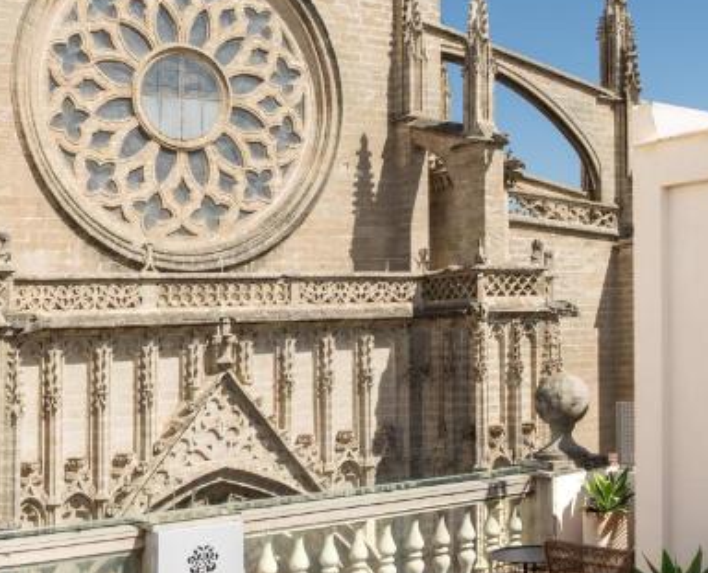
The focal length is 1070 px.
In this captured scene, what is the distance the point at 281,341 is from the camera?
1748cm

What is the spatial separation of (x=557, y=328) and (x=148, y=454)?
25.0 feet

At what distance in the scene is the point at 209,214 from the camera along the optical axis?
18760 mm

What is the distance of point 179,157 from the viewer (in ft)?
60.9

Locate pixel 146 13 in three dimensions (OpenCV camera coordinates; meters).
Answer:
(-3.62, -4.76, 18.31)

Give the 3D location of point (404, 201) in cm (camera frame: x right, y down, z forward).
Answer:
(93, -161, 2029)

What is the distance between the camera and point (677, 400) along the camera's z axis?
7.19 m

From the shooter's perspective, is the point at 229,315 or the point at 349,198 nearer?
the point at 229,315

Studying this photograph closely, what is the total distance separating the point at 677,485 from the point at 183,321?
10282 millimetres

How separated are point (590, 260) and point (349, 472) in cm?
738

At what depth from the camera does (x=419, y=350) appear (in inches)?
746

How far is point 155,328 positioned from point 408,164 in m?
6.46

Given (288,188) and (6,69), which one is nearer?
(6,69)

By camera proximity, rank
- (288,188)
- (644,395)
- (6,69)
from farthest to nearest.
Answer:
(288,188) → (6,69) → (644,395)

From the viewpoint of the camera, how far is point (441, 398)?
1869 cm

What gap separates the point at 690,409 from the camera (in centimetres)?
714

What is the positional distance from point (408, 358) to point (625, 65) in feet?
29.5

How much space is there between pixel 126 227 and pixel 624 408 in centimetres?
842

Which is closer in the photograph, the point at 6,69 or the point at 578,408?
the point at 578,408

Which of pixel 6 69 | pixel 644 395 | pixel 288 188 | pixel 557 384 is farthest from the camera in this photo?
pixel 288 188

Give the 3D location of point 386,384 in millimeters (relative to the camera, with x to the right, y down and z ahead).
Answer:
(526, 1661, 18653)

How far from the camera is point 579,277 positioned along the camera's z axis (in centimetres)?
2208

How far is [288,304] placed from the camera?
17.5m
